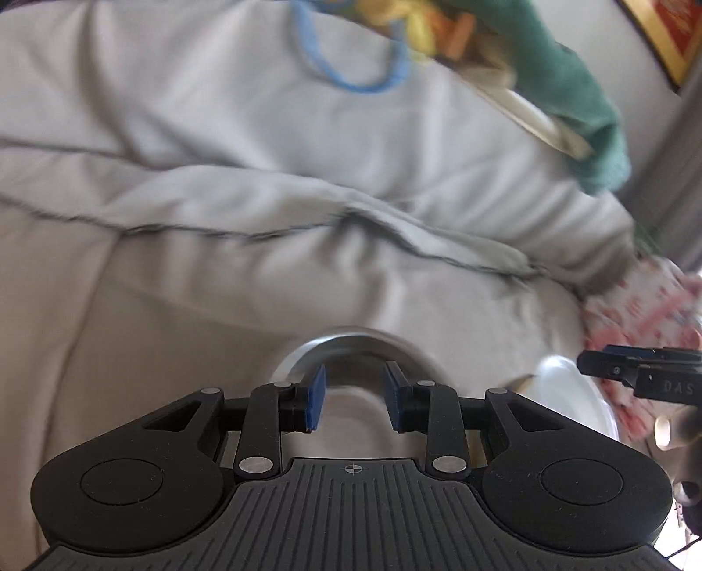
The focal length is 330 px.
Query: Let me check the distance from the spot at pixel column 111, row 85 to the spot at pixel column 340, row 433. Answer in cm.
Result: about 50.2 cm
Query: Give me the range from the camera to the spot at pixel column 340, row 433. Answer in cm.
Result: about 26.0 cm
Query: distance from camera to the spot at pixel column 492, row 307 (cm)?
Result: about 49.1 cm
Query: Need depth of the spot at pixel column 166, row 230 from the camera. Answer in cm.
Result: about 33.9 cm
